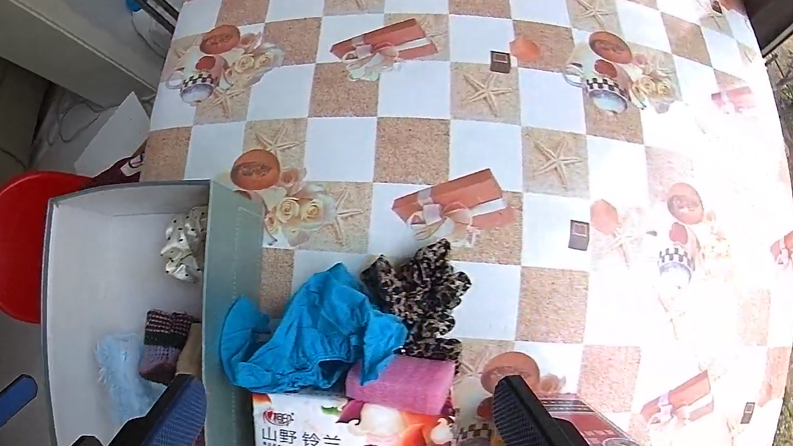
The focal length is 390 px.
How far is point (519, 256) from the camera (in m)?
0.312
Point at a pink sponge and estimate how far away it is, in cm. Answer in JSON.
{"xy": [402, 377], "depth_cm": 26.4}
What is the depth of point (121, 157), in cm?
83.8
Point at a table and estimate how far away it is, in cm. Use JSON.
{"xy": [473, 153], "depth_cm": 32.3}
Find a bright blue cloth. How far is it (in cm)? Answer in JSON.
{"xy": [319, 338], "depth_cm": 28.3}
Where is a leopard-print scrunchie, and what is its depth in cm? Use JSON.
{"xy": [422, 294], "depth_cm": 30.7}
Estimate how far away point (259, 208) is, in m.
0.347
